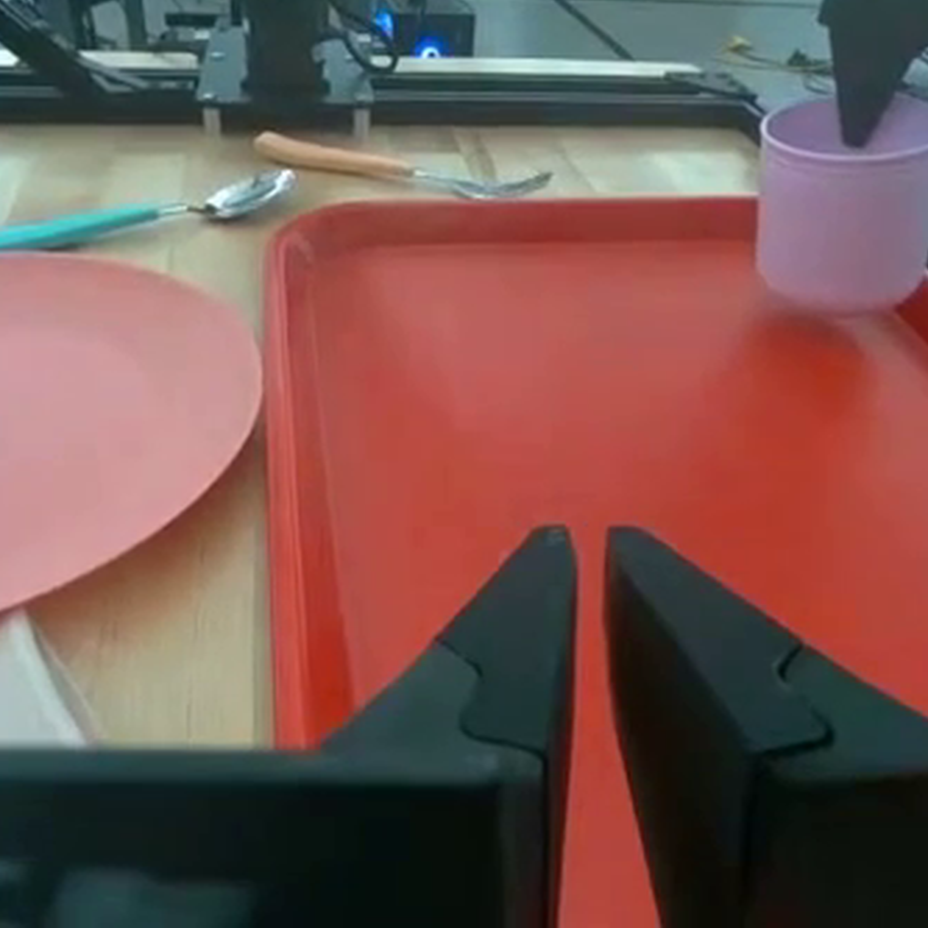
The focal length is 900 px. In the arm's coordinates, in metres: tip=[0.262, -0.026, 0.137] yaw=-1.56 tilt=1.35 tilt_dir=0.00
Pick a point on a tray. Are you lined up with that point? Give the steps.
Tray: at (723, 486)
Spot straight below the gripper: below the picture
Offset right in the picture ≈ 0.087 m
Offset up in the picture ≈ 0.204 m
Picture right, in the arm's axes = (cos(yaw), sin(yaw)) = (cos(-1.56), sin(-1.56)) = (0.011, -1.000)
Picture up, in the arm's axes = (-sin(yaw), cos(yaw)) = (1.000, 0.011)
Move = offset right × picture right + offset up × picture up = 0.087 × (0.011, -1.000) + 0.204 × (1.000, 0.011) = (0.205, -0.085) m
Target = tip + move = (0.262, -0.026) + (0.205, -0.085) = (0.467, -0.111) m
Distance to move = √(0.205² + (-0.085)²) = 0.222 m
Lined up (within 0.02 m)? 0.222 ≥ 0.02, so no
